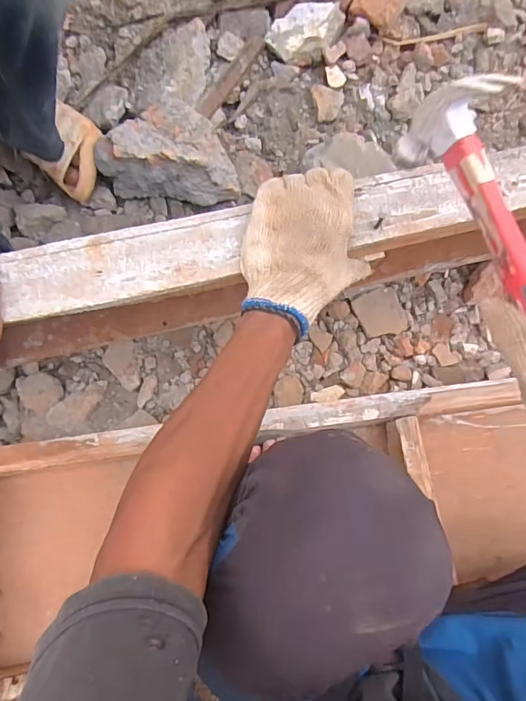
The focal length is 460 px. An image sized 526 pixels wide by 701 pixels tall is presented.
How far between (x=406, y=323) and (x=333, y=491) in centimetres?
61.6

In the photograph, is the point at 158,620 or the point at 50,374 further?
the point at 50,374

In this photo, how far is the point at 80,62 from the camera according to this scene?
0.815m

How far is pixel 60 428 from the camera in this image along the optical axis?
695 mm

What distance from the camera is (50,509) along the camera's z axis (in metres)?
0.672

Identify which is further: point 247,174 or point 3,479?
point 247,174

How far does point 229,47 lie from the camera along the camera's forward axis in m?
0.824

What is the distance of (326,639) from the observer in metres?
0.218

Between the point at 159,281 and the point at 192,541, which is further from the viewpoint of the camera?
the point at 159,281

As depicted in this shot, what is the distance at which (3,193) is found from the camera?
2.577 feet

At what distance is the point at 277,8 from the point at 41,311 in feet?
2.431

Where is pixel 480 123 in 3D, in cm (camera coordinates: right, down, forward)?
(40.5, -42.2, 86.2)

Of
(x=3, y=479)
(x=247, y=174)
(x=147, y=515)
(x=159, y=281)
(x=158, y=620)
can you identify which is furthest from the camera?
(x=247, y=174)

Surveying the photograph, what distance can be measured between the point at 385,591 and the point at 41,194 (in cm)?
83.2

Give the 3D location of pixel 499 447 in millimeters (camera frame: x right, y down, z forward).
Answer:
(360, 147, 707)

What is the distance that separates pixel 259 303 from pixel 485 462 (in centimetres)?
51.4

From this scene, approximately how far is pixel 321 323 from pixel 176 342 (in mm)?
244

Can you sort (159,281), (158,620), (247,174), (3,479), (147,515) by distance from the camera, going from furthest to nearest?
1. (247,174)
2. (3,479)
3. (159,281)
4. (147,515)
5. (158,620)

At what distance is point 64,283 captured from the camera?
409mm

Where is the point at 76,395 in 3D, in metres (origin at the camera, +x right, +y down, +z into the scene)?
(-0.284, 0.068, 0.706)

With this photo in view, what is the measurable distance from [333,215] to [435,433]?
0.448 metres

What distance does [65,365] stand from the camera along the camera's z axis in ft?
2.357

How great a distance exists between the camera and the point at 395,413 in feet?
2.216
